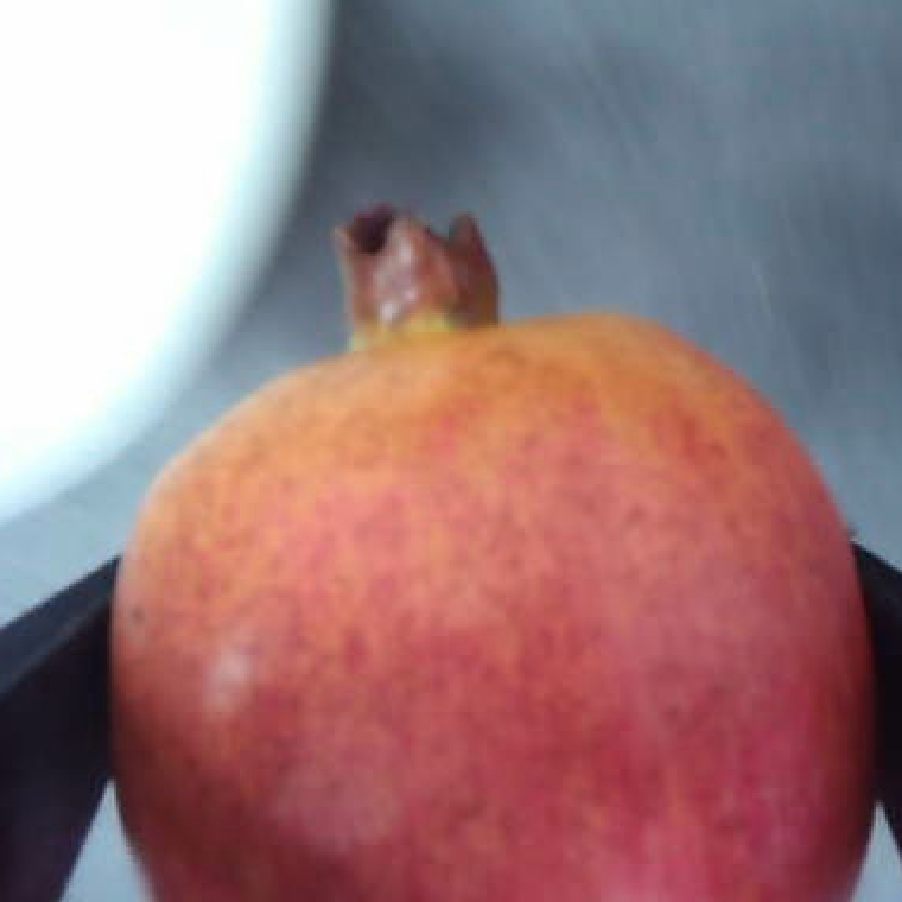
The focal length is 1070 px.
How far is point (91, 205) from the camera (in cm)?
18.6
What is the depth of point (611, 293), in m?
0.179
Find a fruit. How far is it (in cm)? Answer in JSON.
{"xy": [492, 620], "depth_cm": 7.8}
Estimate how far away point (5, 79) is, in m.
0.185
